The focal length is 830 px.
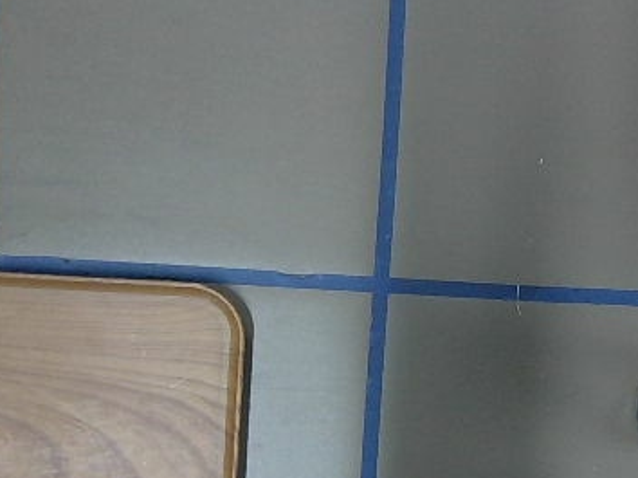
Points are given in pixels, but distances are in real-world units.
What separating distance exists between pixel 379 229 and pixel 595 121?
0.15 metres

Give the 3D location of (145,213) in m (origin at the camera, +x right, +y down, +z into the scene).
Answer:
(-0.105, -0.015, 0.533)

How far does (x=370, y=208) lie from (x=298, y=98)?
81 mm

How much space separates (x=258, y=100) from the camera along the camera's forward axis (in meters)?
0.53

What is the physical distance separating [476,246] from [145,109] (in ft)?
0.72

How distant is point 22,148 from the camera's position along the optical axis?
0.54 m

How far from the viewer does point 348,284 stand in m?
0.53

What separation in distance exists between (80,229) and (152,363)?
0.303 ft

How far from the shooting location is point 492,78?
0.52 metres

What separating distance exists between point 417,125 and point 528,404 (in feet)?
0.63

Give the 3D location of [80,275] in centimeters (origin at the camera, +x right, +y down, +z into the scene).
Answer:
(-14.5, 2.3, 53.5)

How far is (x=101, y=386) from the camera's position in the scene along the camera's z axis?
53.2cm

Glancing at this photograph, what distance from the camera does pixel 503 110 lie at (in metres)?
0.52

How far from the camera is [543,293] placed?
20.47 inches

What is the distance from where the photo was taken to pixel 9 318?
1.754 feet

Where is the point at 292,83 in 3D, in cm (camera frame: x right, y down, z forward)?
(-1.5, -9.5, 52.9)

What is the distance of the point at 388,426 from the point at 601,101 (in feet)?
0.81

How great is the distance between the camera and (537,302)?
520 millimetres
